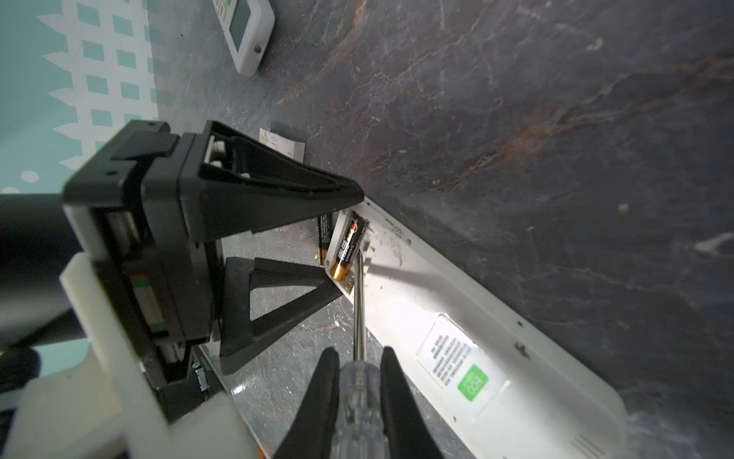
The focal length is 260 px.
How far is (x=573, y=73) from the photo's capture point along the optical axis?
0.281ft

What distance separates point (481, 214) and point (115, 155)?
0.137 meters

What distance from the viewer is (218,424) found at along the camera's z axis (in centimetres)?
6.2

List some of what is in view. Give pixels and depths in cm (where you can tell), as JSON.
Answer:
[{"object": "batteries", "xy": [346, 247], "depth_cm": 15.1}, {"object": "white remote control", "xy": [436, 318], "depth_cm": 11.5}, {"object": "small white cover", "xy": [283, 144]}, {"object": "clear-handled screwdriver", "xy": [360, 381]}]

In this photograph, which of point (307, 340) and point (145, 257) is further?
point (307, 340)

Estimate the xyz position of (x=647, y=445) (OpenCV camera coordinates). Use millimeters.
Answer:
(92, 68, 83)

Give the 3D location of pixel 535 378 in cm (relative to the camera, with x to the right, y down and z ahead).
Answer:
(6.1, 5.2, 9.1)

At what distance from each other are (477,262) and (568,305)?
3.3 cm

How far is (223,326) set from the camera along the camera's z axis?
0.134 meters

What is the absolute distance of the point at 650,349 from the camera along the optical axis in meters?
0.080

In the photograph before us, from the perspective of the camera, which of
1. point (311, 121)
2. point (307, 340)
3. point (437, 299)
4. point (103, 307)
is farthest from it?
point (307, 340)

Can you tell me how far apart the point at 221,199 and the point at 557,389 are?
129 millimetres

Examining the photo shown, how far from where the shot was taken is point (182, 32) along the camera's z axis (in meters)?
0.369

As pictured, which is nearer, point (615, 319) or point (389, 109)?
point (615, 319)

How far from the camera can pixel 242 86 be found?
25.4 centimetres

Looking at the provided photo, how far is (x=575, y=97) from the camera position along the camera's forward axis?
3.39 inches

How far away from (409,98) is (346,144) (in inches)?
1.93

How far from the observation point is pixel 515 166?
0.328 ft
